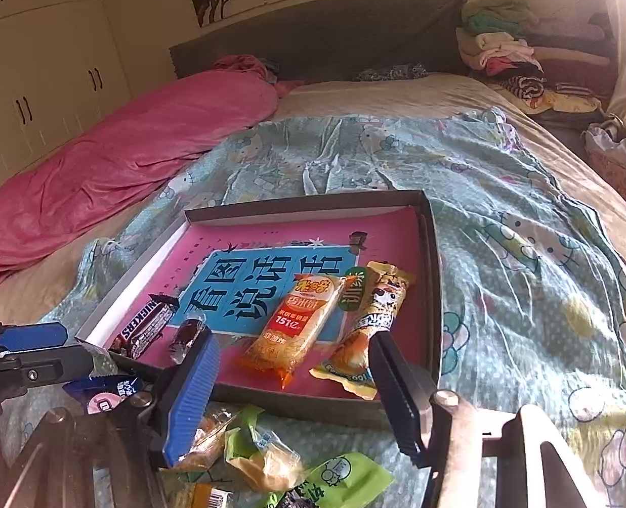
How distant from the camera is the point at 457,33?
4.482 feet

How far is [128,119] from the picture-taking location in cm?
68.1

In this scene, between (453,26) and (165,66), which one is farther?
(165,66)

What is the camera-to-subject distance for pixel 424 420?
0.070 m

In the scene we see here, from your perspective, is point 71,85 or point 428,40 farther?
point 71,85

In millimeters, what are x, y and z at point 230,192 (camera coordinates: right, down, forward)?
(-129, -97, 471)

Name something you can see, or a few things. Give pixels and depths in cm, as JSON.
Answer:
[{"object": "pink blanket", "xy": [123, 161], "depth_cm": 61.4}]

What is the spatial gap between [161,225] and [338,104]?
73.5cm

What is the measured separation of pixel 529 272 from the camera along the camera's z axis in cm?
20.9

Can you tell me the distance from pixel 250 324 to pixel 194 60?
2466 mm

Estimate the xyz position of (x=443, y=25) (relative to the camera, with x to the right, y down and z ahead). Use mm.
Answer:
(807, -1374, 1371)

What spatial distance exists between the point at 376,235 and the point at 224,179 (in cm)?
34.6

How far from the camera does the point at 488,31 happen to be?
107.8 cm

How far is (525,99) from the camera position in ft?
3.403

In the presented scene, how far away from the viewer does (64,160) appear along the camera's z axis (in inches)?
22.57

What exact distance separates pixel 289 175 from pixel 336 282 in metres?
0.310

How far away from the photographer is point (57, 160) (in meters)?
0.576

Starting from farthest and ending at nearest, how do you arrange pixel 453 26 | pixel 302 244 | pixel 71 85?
1. pixel 71 85
2. pixel 453 26
3. pixel 302 244
